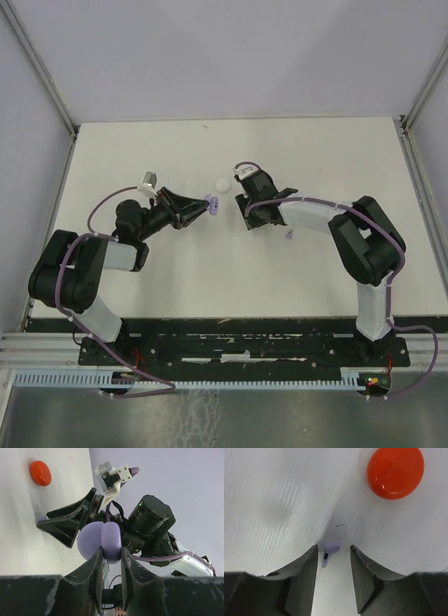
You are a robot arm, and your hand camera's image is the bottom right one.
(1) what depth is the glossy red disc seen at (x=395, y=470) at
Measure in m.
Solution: 0.114 m
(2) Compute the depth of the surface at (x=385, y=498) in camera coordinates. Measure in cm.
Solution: 12.6 cm
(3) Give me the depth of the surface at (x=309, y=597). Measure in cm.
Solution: 9.5 cm
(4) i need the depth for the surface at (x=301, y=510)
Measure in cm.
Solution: 13.9 cm
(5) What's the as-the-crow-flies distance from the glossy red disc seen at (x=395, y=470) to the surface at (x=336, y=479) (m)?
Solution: 0.053 m
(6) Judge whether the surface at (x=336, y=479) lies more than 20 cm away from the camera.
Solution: no
